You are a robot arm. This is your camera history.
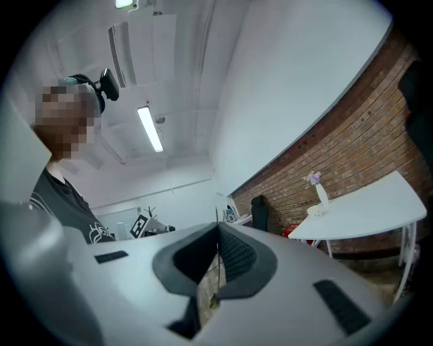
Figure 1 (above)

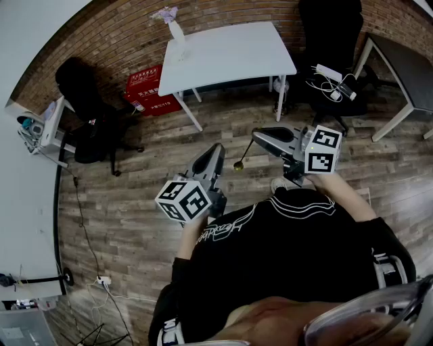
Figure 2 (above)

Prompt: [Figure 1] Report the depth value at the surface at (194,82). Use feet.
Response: roughly 5 ft

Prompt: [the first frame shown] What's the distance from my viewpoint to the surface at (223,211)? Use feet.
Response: roughly 8 ft

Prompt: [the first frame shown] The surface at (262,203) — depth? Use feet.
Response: roughly 5 ft

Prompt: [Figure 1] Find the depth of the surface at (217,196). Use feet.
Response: roughly 10 ft

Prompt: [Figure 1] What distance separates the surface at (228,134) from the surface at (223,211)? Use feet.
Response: roughly 6 ft

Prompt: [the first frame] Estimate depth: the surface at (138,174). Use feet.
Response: roughly 9 ft

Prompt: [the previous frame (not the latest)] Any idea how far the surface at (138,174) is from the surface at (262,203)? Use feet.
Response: roughly 12 ft

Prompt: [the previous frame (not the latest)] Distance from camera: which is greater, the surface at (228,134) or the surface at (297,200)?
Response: the surface at (228,134)

